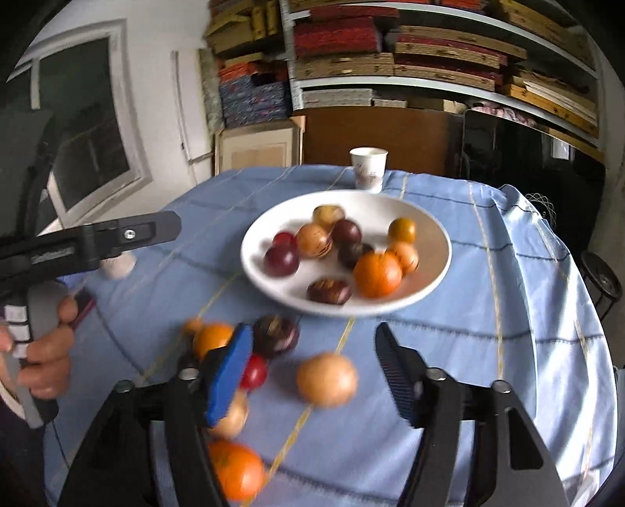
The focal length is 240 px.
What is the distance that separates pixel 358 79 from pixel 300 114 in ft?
1.313

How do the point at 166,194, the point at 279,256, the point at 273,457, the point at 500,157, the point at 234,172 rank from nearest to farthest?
the point at 273,457 < the point at 279,256 < the point at 234,172 < the point at 500,157 < the point at 166,194

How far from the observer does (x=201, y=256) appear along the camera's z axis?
344 mm

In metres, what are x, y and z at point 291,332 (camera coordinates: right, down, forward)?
(-0.020, 0.058, 0.205)

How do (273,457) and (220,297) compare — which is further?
(220,297)

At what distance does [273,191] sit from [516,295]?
495 mm

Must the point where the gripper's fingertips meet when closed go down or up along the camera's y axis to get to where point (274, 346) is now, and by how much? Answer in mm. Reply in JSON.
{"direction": "down", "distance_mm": 32}

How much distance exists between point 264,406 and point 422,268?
219mm

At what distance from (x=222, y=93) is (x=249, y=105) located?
263 millimetres

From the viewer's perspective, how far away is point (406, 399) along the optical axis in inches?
2.85

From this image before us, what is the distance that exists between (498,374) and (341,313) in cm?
16.3

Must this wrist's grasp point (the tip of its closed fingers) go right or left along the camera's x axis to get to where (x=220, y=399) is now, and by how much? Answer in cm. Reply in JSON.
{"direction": "left", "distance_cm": 3.5}

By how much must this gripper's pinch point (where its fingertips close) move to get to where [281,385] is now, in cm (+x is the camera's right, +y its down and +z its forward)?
(-3.0, 6.4, 5.5)

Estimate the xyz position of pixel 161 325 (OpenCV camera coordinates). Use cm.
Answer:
(-18.5, 7.2, 24.0)

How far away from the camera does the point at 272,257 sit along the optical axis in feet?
0.849

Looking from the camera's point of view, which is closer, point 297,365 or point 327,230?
point 297,365

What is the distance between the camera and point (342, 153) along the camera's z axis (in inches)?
48.47

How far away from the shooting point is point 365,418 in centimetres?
15.5

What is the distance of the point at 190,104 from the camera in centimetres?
116.1

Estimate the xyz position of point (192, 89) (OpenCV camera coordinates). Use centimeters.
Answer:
(-80.5, -116.2, 111.4)

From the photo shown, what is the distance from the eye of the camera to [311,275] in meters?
0.279

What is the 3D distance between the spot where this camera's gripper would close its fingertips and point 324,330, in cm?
10.0

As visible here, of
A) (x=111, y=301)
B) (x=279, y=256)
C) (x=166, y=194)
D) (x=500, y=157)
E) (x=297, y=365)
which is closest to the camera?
(x=297, y=365)

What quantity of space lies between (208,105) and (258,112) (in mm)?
384

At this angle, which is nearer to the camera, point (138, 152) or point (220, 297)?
point (220, 297)

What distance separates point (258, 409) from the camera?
16.7cm

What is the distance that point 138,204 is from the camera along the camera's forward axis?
1093 mm
